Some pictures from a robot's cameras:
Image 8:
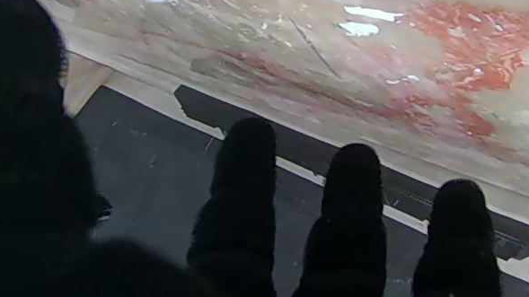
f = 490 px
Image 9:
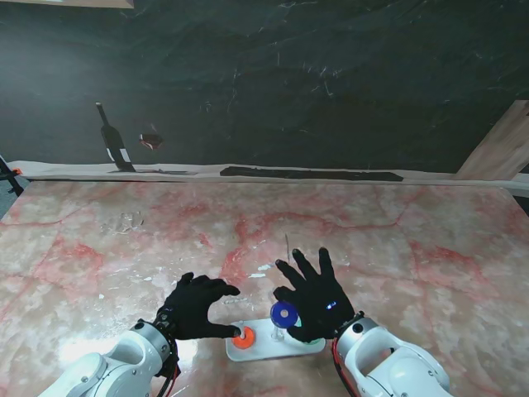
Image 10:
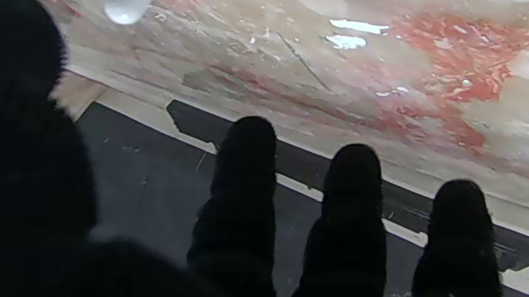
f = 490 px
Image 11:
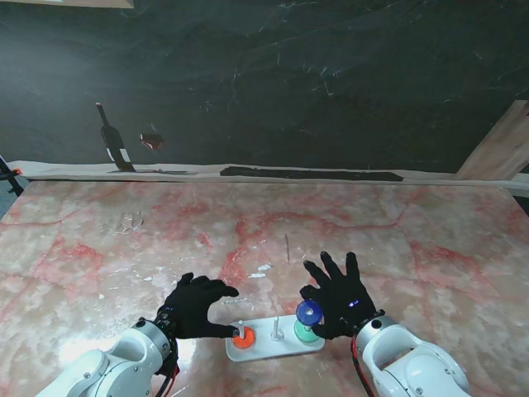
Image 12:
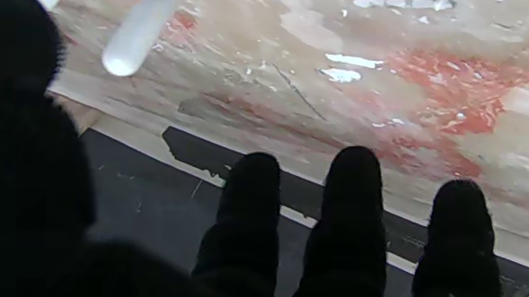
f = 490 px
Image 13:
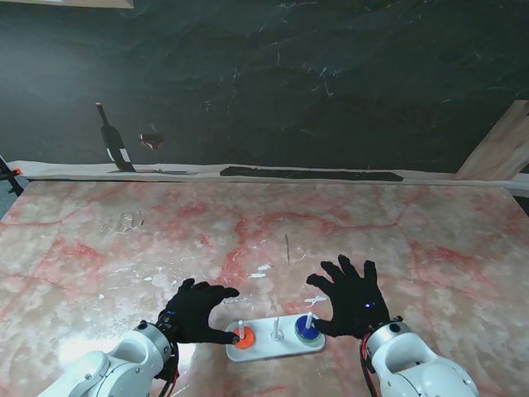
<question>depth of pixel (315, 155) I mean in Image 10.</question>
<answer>Approximately 65.1 centimeters.</answer>
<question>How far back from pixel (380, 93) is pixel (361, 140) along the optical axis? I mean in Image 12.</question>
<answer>My estimate is 11.6 centimeters.</answer>
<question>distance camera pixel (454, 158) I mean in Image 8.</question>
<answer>Maybe 50.0 centimeters.</answer>
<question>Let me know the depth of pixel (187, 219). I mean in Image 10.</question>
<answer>Pixel (187, 219) sits about 71.1 centimeters away.</answer>
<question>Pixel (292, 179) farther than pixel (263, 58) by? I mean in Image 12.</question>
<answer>30.9 centimeters more distance.</answer>
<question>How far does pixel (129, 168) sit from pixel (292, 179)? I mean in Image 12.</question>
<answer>It's about 27.8 centimeters.</answer>
